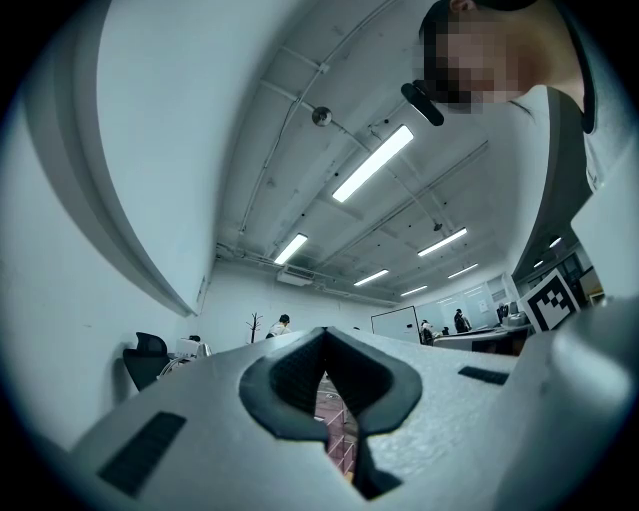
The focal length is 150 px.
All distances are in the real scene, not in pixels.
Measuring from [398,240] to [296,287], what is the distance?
3538mm

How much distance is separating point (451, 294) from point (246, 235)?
8.07 metres

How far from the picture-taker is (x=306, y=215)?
3.11 meters

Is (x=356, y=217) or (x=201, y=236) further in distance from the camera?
(x=356, y=217)

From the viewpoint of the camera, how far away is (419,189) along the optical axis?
2476mm

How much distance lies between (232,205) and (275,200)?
2.626 ft

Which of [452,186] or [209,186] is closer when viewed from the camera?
[209,186]

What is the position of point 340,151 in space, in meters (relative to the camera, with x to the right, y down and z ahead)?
(0.271, -1.360, 1.728)

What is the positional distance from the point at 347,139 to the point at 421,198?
2.25 metres

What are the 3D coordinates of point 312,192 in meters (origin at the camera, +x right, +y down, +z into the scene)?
(-0.114, -1.014, 2.314)

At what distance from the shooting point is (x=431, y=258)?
5.15 metres

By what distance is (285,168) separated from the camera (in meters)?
2.11

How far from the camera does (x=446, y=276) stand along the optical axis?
5.73 m

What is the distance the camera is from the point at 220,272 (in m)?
3.83

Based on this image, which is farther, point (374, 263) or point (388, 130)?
point (374, 263)

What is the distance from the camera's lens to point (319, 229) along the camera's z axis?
3513 mm

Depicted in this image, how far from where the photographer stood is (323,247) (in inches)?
163.04

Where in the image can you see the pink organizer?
(339, 440)
